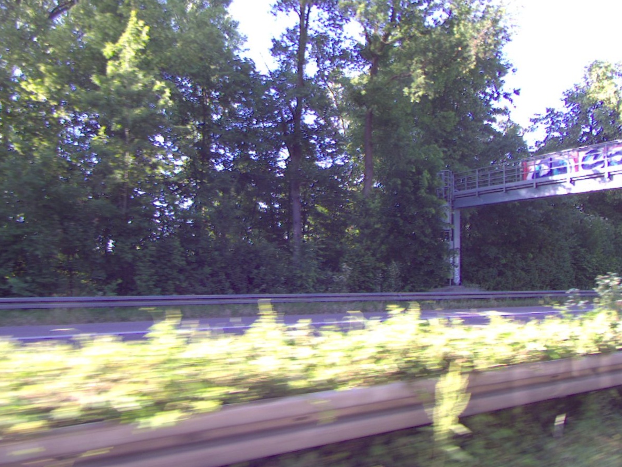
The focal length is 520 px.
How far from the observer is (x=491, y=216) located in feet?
121

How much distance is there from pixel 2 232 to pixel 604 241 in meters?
40.0

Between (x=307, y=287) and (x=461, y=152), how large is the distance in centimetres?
1980

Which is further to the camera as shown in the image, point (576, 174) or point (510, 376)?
point (576, 174)

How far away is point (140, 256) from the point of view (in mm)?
18830

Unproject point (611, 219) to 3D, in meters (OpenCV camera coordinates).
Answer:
(22.92, -0.93, 43.58)

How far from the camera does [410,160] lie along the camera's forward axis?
95.6 feet

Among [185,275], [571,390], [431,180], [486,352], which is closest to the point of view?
[486,352]

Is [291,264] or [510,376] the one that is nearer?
[510,376]

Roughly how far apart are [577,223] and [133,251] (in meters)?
33.4

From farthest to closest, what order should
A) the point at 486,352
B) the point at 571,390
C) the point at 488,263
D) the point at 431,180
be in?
the point at 488,263 > the point at 431,180 > the point at 571,390 > the point at 486,352

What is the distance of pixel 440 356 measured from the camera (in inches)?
144

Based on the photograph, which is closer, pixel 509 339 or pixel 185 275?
pixel 509 339

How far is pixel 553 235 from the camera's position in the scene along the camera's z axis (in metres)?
35.5

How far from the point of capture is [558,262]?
120ft

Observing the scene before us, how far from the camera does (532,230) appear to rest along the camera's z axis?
35.3 m

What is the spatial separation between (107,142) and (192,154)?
257 inches

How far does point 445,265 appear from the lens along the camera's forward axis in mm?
28980

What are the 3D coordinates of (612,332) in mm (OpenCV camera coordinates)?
(2867, 921, 5357)

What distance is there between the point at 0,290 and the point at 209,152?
1647 cm

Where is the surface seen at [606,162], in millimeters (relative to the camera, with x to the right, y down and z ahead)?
(12652, -2881, 24593)

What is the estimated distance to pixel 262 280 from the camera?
74.2ft

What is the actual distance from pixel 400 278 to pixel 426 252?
1.95 m
